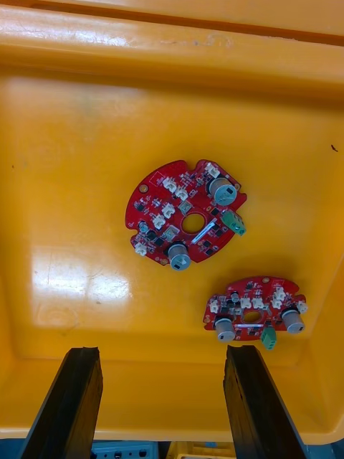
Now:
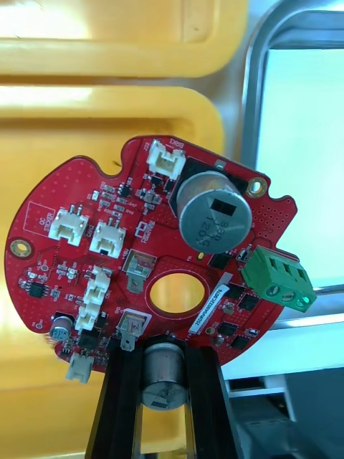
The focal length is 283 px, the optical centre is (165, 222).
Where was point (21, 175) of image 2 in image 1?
[239, 148]
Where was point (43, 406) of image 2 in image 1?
[180, 383]
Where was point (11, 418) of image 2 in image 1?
[153, 390]
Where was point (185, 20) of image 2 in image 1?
out of view
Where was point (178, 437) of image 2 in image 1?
[329, 433]
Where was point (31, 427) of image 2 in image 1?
[174, 401]
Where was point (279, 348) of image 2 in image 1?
out of view
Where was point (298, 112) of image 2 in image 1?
out of view
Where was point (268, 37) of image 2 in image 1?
out of view
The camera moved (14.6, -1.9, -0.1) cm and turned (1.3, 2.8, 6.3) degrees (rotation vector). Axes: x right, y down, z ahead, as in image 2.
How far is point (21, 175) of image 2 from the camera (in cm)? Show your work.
In image 1: (239, 148)
Lens distortion: small
With the camera's turn undone = (239, 148) rotated by (-1.3, -2.8, -6.3) degrees = (216, 149)
Disparity in x = 216 - 21 = 195 px
Pixels from centre = 216 - 165 = 51 px
Depth = (focal length * move right - pixels from centre * move ahead) / disparity = (283 * 14.6 - 51 * (-0.1)) / 195 = (4131.8 - (-5.1)) / 195 = 4136.9 / 195 = 21.2 cm
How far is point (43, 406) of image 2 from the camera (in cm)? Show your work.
In image 1: (180, 383)
Lens distortion: small
With the camera's turn undone = (180, 383) rotated by (-1.3, -2.8, -6.3) degrees = (184, 389)
Disparity in x = 184 - 43 = 141 px
Pixels from centre = 184 - 165 = 19 px
Depth = (focal length * move right - pixels from centre * move ahead) / disparity = (283 * 14.6 - 19 * (-0.1)) / 141 = (4131.8 - (-1.9)) / 141 = 4133.7 / 141 = 29.3 cm
